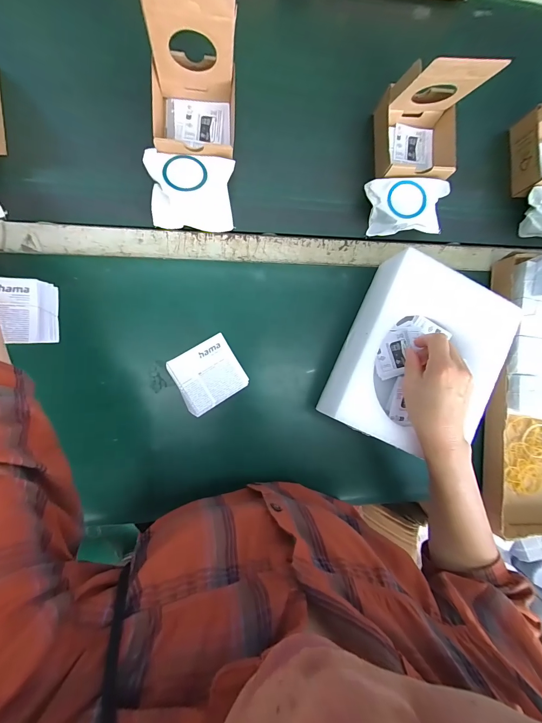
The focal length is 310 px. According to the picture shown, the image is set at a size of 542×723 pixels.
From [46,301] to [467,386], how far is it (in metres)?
0.508

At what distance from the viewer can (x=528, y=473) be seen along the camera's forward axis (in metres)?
0.480

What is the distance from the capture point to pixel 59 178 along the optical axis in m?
0.420

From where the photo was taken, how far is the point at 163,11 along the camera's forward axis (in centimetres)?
31.0

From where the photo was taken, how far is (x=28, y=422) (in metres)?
0.250

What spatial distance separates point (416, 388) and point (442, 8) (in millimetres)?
589

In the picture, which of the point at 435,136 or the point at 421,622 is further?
the point at 435,136

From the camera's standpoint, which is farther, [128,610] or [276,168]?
[276,168]

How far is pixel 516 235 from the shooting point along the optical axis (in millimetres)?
498

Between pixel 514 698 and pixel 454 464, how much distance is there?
177mm

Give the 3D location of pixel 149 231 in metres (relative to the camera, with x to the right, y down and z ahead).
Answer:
(-0.163, -0.175, 0.418)

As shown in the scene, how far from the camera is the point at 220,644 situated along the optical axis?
0.194 metres

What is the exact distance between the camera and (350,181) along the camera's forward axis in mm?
484

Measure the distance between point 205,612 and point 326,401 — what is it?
264 millimetres

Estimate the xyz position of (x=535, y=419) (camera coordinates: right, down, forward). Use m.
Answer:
(0.418, 0.092, 0.492)

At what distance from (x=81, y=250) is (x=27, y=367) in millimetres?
163

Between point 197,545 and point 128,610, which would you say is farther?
point 197,545

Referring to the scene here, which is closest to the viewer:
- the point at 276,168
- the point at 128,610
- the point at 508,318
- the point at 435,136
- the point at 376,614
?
the point at 128,610

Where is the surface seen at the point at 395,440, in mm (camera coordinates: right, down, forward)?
(153, 96, 381)

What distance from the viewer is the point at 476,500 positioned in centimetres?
36.0

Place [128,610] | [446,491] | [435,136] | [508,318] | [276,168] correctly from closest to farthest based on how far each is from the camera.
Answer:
1. [128,610]
2. [446,491]
3. [508,318]
4. [435,136]
5. [276,168]

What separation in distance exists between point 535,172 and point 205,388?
570 mm

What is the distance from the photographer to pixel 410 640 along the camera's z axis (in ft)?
0.735
